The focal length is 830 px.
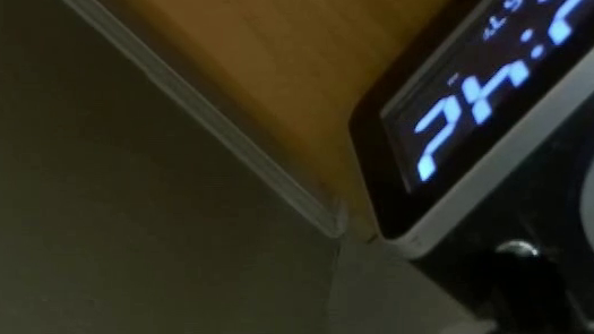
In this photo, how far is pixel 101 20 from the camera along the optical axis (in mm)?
764

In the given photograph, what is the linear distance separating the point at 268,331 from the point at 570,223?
50.1cm

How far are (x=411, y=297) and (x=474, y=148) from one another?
1.539 feet

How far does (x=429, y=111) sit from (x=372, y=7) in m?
0.04

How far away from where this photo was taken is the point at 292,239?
2.546ft

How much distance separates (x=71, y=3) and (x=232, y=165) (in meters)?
0.20

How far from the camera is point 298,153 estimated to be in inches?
9.29

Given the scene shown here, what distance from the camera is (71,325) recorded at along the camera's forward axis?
0.49 m

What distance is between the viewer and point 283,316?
67.3 cm

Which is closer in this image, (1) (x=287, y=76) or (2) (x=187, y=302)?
(1) (x=287, y=76)

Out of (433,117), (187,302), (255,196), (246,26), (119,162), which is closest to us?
(433,117)

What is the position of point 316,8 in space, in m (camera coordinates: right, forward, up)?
(0.005, 0.218, 0.041)

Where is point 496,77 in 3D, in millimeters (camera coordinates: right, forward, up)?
(43, 176, 19)

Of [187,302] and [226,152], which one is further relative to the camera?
[226,152]

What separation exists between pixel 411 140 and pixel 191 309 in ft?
1.38

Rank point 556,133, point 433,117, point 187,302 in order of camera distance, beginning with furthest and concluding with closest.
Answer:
point 187,302, point 433,117, point 556,133

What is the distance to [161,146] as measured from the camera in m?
0.71

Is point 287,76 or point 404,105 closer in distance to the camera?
point 404,105

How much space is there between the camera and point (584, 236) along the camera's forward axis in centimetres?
16.2

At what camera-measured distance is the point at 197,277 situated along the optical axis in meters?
0.62

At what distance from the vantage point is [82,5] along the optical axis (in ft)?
2.49

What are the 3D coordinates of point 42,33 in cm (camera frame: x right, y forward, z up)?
(-20.0, 68.6, 10.5)

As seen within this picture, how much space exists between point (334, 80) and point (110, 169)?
1.410ft
